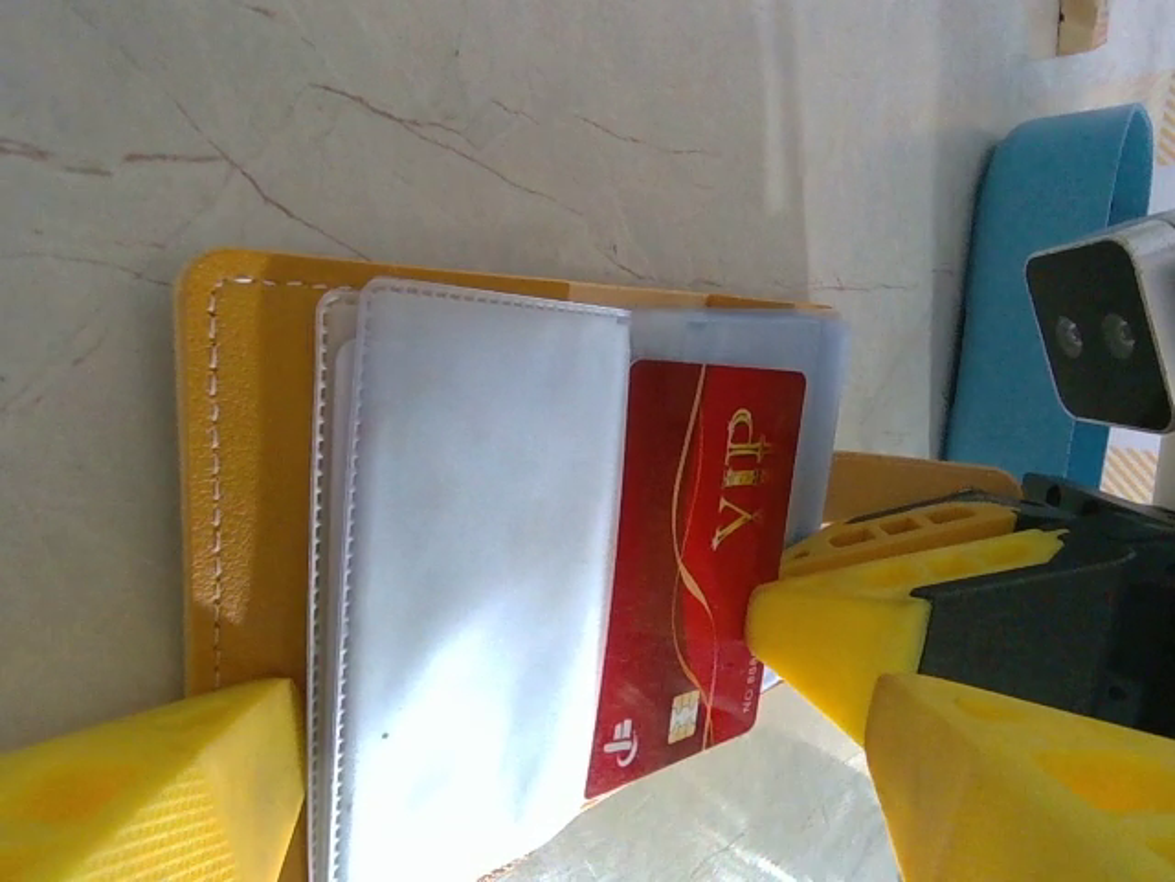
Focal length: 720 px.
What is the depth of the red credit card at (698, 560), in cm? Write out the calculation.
Physical size ≈ 8.6 cm
Edge pixels: (677, 761), (719, 367)
Size in pixels = √((719 − 677)² + (761 − 367)²) = 396 px
Depth = focal length × physical size ÷ size in pixels = 720 × 8.6 ÷ 396 = 15.6 cm
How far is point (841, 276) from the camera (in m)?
0.201
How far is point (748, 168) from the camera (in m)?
0.158
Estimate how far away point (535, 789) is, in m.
0.123
